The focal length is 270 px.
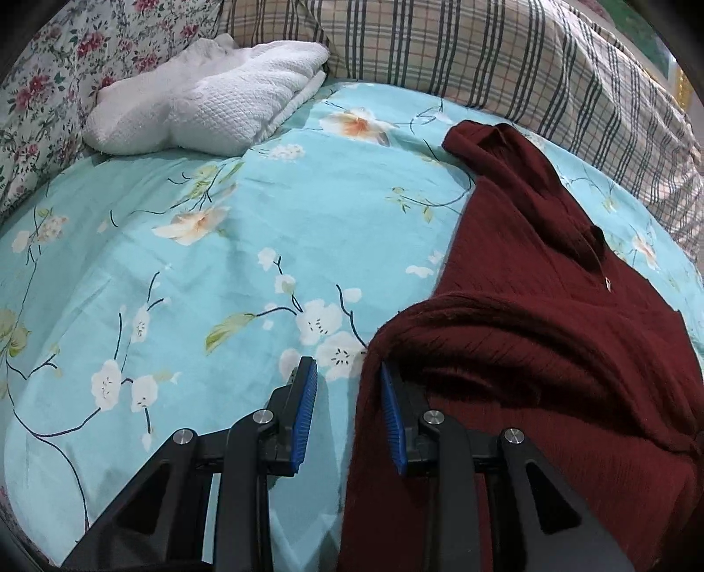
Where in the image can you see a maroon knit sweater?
[550,308]

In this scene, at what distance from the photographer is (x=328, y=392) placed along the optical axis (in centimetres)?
11.6

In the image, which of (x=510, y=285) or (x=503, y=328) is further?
(x=510, y=285)

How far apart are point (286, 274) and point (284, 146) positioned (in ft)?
0.570

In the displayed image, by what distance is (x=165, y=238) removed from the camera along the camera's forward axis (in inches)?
6.32

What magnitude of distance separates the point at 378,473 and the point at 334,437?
25mm

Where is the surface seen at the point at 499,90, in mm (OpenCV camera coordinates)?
(274, -370, 325)

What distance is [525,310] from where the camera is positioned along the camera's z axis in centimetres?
11.0

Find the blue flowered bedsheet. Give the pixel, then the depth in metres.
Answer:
(198, 273), 0.145 metres

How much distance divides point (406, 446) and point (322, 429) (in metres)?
0.046

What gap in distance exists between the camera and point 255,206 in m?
0.180

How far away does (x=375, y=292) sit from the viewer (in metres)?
0.157

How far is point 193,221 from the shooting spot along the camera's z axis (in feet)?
0.579

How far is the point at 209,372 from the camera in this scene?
0.112m

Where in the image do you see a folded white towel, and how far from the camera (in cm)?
(211, 100), 21.0 cm

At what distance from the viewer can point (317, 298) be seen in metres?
0.147

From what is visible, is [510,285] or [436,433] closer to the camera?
[436,433]

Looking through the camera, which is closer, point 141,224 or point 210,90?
point 141,224

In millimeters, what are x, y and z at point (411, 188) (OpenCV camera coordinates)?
(60, -100, 235)

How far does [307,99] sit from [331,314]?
1.268 ft
